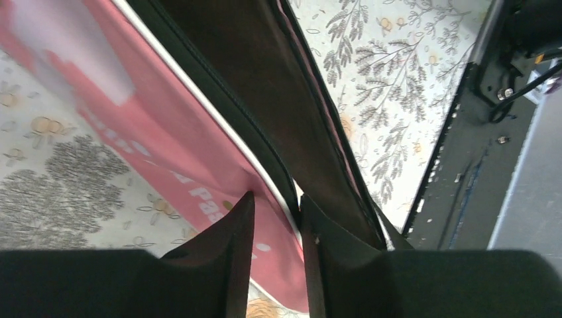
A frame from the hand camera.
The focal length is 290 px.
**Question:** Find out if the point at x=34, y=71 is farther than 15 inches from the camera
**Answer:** No

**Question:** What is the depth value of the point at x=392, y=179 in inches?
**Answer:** 11.6 inches

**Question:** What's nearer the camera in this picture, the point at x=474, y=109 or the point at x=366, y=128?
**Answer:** The point at x=366, y=128

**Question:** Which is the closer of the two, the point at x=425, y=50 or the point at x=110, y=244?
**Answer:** The point at x=110, y=244

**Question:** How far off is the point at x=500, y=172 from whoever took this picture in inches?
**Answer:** 13.5 inches

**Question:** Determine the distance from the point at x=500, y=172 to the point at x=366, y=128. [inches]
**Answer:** 7.8 inches

